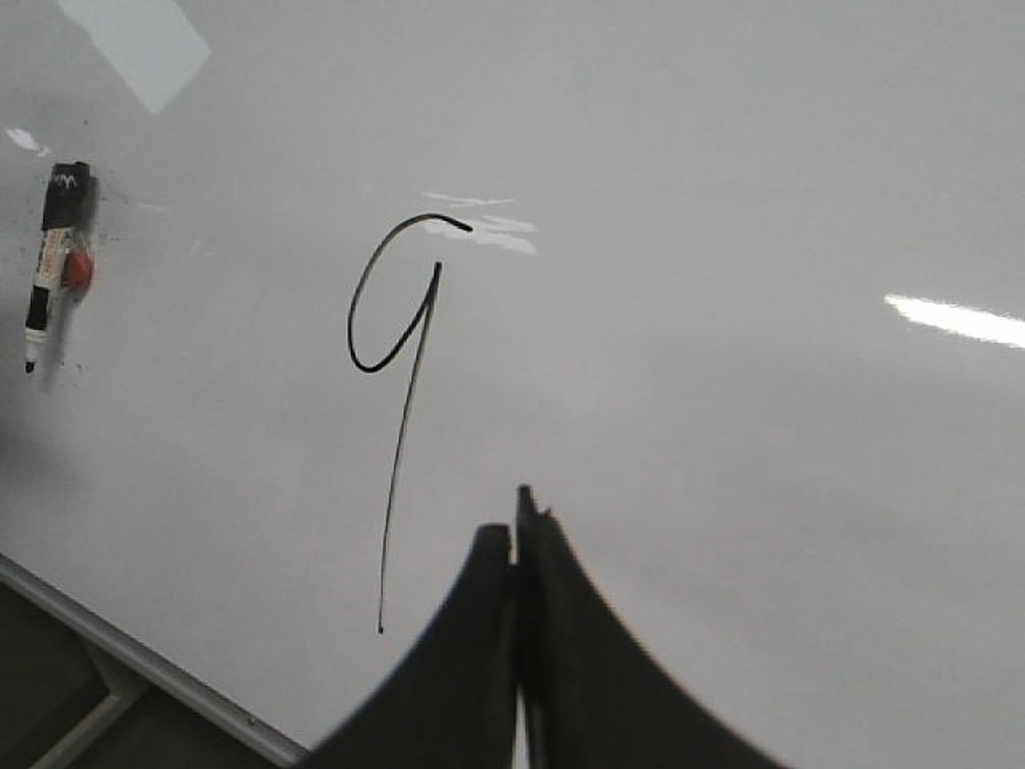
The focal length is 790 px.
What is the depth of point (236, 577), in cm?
47.7
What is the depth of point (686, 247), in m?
0.345
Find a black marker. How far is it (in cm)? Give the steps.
Pixel: (69, 177)
Endpoints: (33, 370), (72, 164)
Apparent span = √((72 − 33)² + (370 − 164)²) = 210 px
Physical span ≈ 14.9 cm
Distance from the camera = focal length × physical span / apparent span = 790 × 14.9 / 210 = 56.1 cm
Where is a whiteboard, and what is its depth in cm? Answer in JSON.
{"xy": [702, 188], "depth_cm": 34.2}
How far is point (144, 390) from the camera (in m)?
0.512
